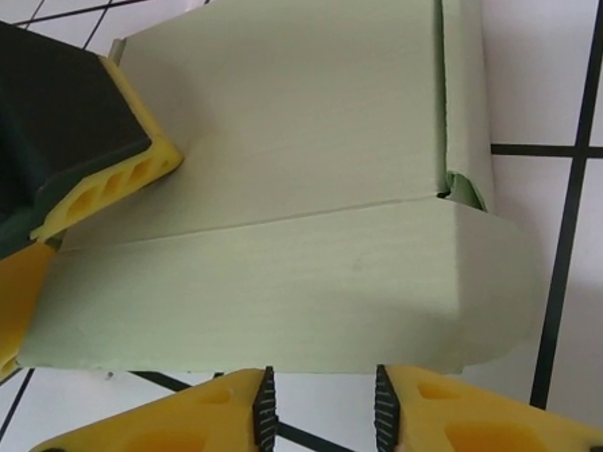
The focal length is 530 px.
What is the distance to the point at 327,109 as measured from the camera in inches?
6.09

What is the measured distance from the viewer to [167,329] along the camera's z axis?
6.14 inches

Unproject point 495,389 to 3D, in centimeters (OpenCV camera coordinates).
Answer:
(5.1, 4.3, 14.0)

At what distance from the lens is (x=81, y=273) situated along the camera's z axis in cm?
18.7

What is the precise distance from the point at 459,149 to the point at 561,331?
55mm

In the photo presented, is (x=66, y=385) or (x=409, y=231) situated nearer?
(x=409, y=231)

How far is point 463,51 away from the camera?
142 millimetres

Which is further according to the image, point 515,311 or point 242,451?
point 515,311

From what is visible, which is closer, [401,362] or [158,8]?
[401,362]

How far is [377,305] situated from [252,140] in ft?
0.231

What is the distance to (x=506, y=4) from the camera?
187 mm

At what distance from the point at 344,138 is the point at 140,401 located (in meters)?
0.124

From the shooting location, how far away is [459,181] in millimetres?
127

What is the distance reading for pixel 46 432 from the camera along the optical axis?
21.6 cm

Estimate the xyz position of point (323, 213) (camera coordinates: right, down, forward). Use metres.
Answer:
(0.006, -0.003, 0.141)

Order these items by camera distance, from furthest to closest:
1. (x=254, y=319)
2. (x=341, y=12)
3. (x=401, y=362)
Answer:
(x=341, y=12) → (x=254, y=319) → (x=401, y=362)

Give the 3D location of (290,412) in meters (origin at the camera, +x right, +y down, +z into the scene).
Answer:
(-0.003, 0.057, 0.166)

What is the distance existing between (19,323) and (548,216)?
17.8cm

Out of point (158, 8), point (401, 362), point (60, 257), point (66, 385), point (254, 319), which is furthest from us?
point (158, 8)

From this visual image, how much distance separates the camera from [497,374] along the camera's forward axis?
141 mm

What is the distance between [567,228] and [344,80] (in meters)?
0.076

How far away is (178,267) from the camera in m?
0.162
